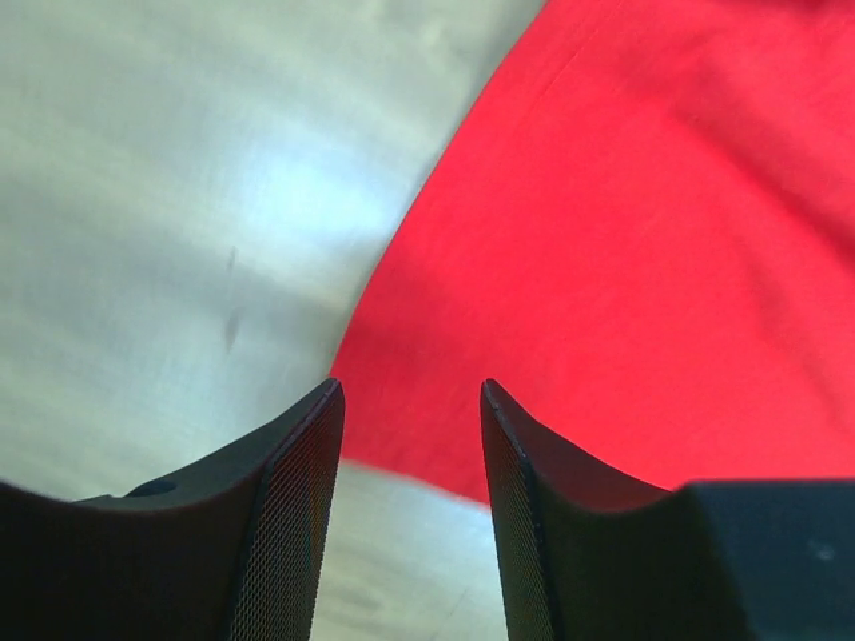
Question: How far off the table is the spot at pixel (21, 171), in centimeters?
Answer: 0.0 centimetres.

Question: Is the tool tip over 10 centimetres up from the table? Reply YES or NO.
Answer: NO.

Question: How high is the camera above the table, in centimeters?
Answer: 20.0 centimetres.

